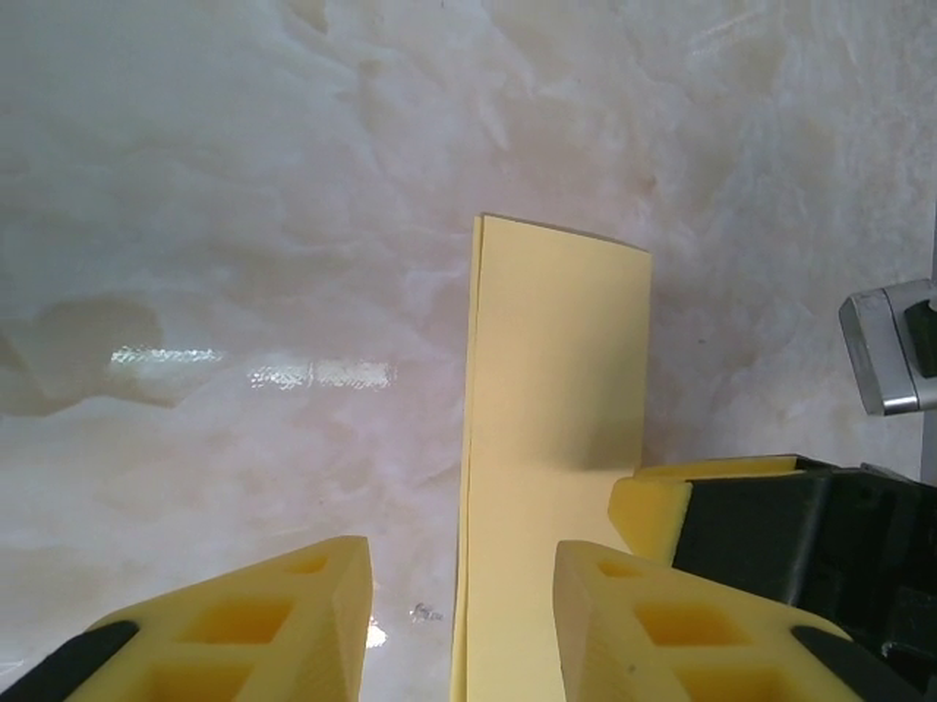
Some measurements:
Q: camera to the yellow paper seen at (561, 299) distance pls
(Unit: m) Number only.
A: 0.220
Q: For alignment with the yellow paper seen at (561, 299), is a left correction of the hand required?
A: No
